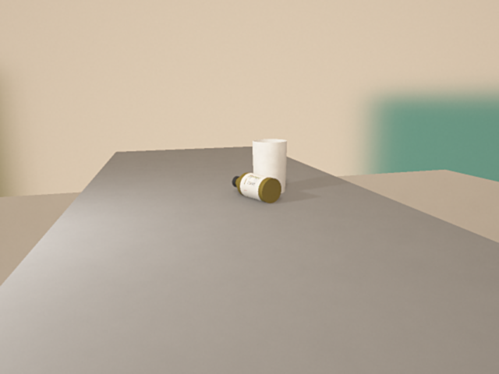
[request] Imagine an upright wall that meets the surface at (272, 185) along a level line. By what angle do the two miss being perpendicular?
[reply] 90°
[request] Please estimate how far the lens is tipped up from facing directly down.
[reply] 77°
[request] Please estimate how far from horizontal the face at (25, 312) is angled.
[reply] 0°
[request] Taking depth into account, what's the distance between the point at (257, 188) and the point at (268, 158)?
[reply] 11 cm
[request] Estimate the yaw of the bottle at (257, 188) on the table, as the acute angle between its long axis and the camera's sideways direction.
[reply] 52°
